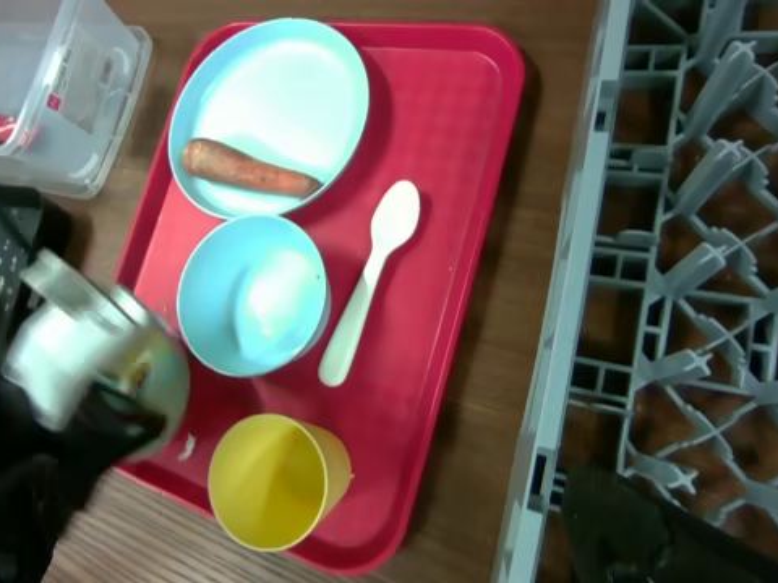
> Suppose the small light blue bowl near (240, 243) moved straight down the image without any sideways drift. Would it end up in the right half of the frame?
no
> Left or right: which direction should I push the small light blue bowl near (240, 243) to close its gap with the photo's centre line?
right
